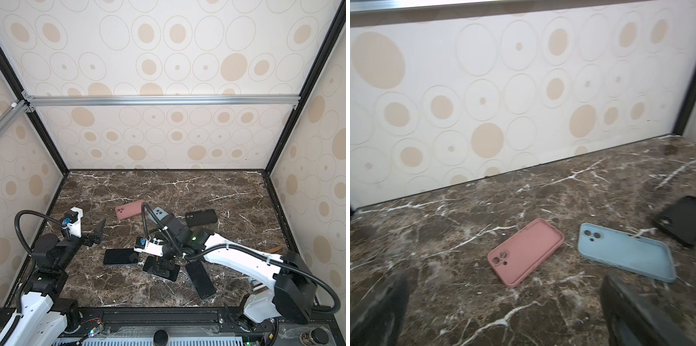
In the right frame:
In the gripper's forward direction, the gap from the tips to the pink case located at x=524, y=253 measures 207 mm.
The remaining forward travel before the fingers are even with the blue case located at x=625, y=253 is 192 mm.
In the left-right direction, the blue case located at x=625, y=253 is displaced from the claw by 226 mm right.
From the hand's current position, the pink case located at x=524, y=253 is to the right.
